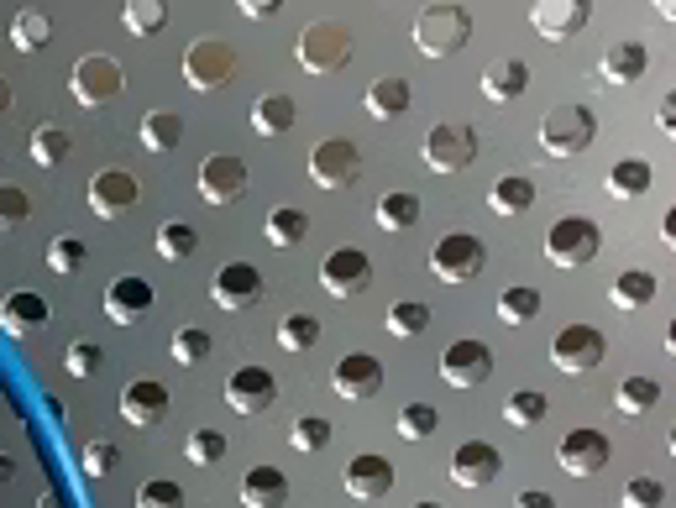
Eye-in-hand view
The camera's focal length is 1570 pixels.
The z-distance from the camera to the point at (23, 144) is 28.3 centimeters.
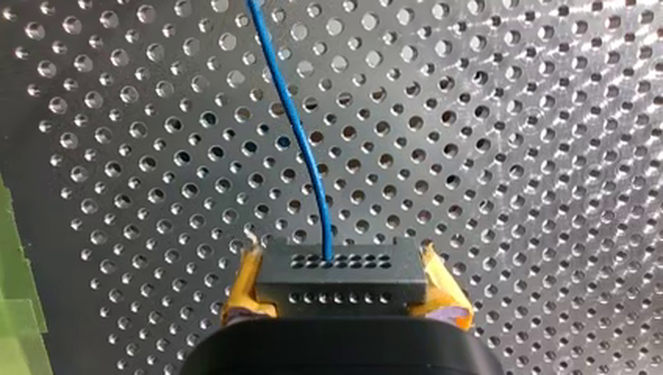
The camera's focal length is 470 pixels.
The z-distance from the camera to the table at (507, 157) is 29.3 centimeters.
